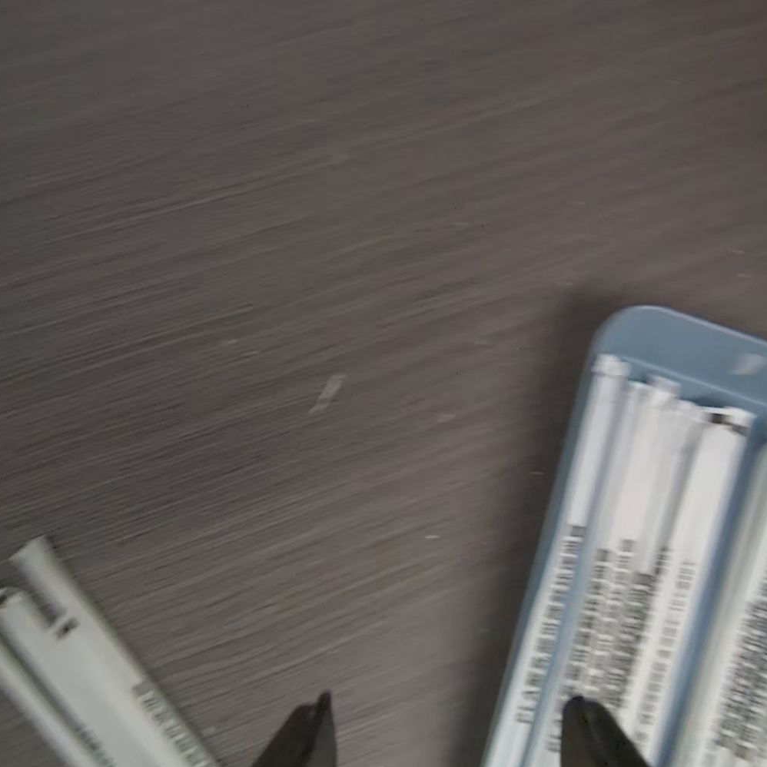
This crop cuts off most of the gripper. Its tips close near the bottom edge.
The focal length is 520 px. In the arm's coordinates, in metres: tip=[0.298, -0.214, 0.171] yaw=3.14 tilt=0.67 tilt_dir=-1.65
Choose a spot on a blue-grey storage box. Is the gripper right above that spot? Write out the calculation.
Blue-grey storage box: pixel (668, 343)
Where the gripper would land: (417, 628)
Offset right in the image ~ 0.117 m
Offset up in the image ~ 0.122 m
Image right, in the arm's axes = (cos(yaw), sin(yaw)) = (cos(3.14), sin(3.14)) = (-1.000, 0.002)
Image up, in the arm's axes = (-sin(yaw), cos(yaw)) = (-0.002, -1.000)
Move = offset right * image right + offset up * image up = 0.117 * (-1.000, 0.002) + 0.122 * (-0.002, -1.000) = (-0.117, -0.122) m
Goal = tip + move = (0.298, -0.214) + (-0.117, -0.122) = (0.181, -0.336) m
Length of the move = sqrt((-0.117)**2 + (-0.122)**2) = 0.169 m
Lined up (within 0.02 m)? 0.169 >= 0.02, so no
